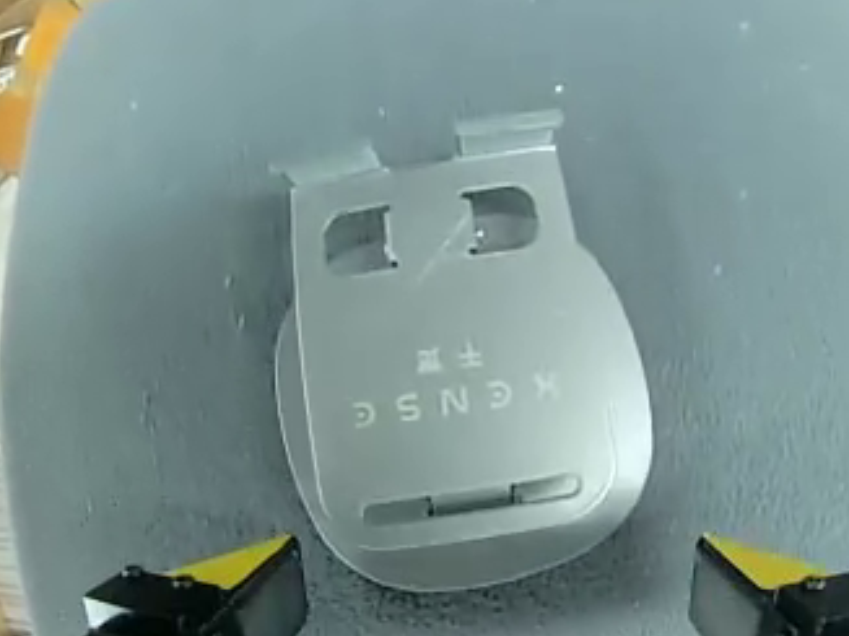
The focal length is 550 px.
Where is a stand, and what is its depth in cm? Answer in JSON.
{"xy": [460, 406], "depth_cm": 10.5}
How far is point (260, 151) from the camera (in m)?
0.136
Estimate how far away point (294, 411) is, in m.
0.126
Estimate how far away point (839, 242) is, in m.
0.136
